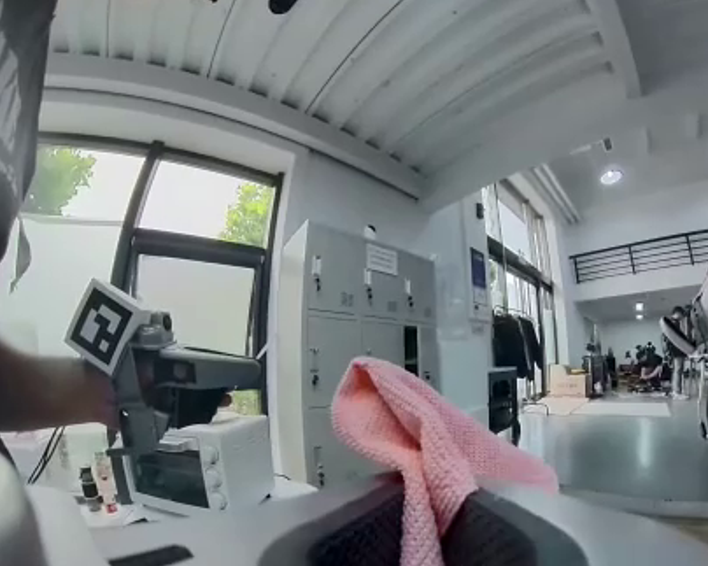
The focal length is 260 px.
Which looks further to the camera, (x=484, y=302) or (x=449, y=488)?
(x=484, y=302)

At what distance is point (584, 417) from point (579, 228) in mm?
5218

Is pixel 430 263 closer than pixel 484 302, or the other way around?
pixel 430 263

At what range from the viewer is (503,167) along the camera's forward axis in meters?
1.765

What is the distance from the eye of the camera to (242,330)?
1.873 metres

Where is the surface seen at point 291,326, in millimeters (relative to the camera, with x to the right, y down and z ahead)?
(-307, 206, 1311)

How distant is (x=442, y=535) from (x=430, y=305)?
164.3cm

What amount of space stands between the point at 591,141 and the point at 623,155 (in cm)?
448.7

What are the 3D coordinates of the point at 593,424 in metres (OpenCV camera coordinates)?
(2.641, 1.528, 1.870)

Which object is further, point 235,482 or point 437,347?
point 437,347

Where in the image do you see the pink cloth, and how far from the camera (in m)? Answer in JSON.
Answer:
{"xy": [417, 503], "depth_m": 0.072}

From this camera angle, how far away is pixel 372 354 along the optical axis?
1339 mm

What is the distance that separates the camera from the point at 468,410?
1532 mm

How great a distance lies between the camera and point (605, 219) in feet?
15.227

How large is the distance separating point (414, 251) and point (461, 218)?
98.2 cm

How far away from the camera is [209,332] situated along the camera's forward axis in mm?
1758

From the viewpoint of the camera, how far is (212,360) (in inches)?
9.98

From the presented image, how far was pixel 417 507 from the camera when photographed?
0.071m
